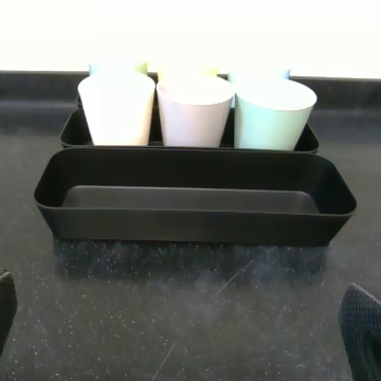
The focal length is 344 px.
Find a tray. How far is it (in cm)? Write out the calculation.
Position in the image: (192, 220)
Opposite edges: (35, 191), (354, 201)
Span in the image = √((354 − 35)² + (201 − 191)²) = 319 px
Actual span ≈ 26.4 cm
Distance = focal length × actual span / span in the image = 344 × 26.4 / 319 = 28.5 cm
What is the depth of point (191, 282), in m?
0.265
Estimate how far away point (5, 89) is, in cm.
50.1
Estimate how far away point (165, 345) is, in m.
0.225
